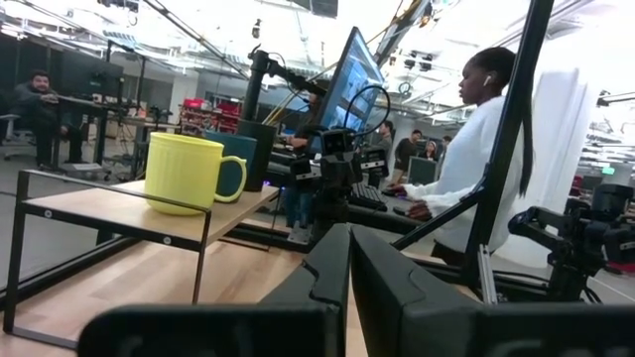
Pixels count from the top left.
Q: Suppose the photo fades out column by column, beginning on the right. Is the yellow mug gone before the middle of the picture?
1) no
2) yes
A: 1)
Q: Would the centre of the photo get closer to the yellow mug if the yellow mug were nudged slightly rightward?
1) yes
2) no
A: 1)
